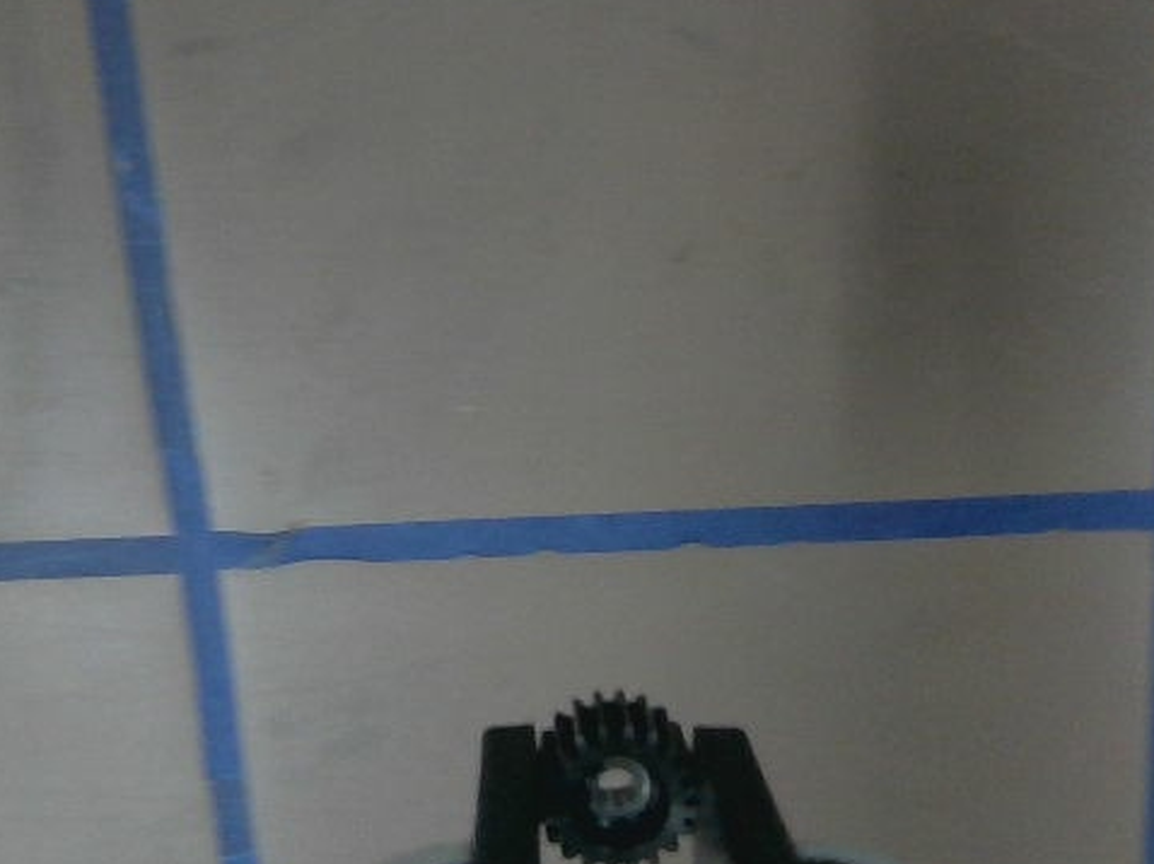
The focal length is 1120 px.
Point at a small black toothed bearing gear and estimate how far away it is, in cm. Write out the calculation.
Location: (619, 785)
Opposite edges: (547, 784), (692, 778)
Apparent size = sqrt((692 - 547)^2 + (784 - 778)^2) = 145 px
Physical size: about 1.8 cm
Distance = focal length * physical size / apparent size = 1120 * 1.8 / 145 = 13.9 cm
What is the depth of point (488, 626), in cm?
28.2
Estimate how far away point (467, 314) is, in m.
0.265
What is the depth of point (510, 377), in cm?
26.8
